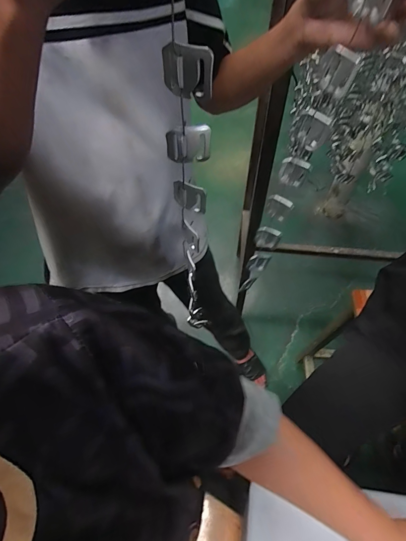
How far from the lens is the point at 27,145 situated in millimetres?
298

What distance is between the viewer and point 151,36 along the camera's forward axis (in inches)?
14.91

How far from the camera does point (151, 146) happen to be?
1.517 ft

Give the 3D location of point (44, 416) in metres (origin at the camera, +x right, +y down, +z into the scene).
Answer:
(-0.071, 0.066, 0.139)

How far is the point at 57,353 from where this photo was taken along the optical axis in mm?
146

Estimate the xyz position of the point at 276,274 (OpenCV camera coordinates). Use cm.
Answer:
(37.5, 2.2, 158.8)

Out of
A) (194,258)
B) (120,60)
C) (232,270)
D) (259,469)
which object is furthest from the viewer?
(232,270)

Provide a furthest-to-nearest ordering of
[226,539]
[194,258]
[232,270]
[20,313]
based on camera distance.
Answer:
1. [232,270]
2. [194,258]
3. [226,539]
4. [20,313]

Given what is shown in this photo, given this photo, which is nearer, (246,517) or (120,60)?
(120,60)

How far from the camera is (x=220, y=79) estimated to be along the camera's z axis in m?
0.488

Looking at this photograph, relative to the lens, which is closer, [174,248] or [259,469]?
[259,469]

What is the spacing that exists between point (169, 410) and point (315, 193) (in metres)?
1.766

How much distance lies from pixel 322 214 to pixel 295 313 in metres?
0.688

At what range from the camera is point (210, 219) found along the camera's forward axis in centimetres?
171.7

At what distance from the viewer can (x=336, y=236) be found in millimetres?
1872

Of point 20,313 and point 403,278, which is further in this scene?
point 403,278

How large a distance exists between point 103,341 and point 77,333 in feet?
0.045

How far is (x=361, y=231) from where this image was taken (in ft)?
6.112

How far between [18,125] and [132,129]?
0.185 m

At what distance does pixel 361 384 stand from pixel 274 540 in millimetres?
327

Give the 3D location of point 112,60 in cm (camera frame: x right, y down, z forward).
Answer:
(-10.6, -24.7, 36.5)

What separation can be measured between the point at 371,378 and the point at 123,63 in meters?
0.671

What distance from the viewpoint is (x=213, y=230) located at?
1.686 meters
